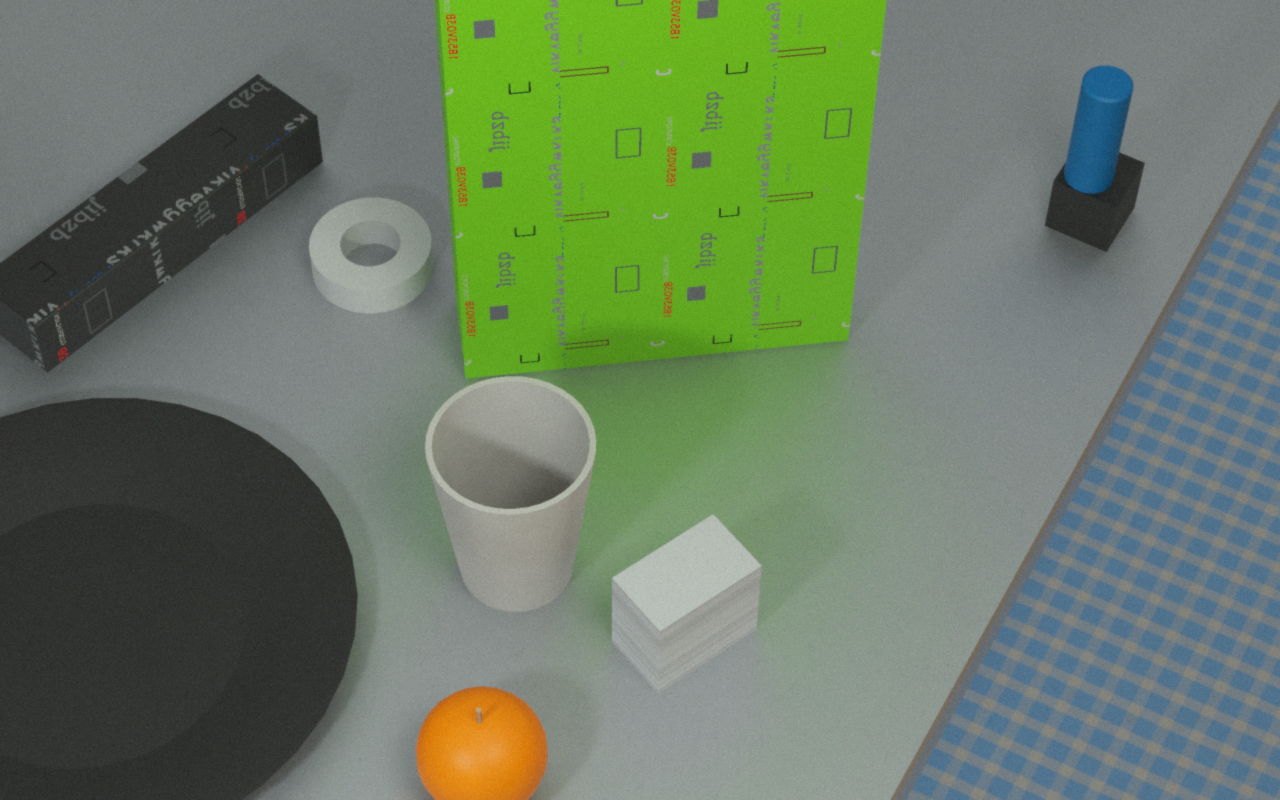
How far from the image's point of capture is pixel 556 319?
1380mm

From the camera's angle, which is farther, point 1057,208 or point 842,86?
point 1057,208

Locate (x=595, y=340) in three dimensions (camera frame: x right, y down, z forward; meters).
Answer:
(-0.023, -0.031, 1.398)

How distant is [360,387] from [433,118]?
0.19m

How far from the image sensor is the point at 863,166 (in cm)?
131.8

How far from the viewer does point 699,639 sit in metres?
1.29

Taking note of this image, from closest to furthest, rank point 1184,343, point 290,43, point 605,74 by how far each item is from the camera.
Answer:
point 605,74, point 290,43, point 1184,343

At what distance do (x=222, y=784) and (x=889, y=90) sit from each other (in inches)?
22.18

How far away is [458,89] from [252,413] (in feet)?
0.81

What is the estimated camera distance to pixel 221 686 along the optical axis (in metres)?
1.29

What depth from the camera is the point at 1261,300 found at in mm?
2262

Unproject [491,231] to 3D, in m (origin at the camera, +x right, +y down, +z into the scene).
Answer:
(-0.072, -0.082, 1.319)

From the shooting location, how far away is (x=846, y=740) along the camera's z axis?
4.208 feet

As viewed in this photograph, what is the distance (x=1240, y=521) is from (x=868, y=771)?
93.2cm

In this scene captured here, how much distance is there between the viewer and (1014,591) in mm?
1347

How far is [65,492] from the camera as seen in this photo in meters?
1.36

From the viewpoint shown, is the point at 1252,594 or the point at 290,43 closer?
the point at 290,43

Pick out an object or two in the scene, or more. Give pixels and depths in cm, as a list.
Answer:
- cube (1095,209): 144.6 cm
- box (154,220): 142.2 cm
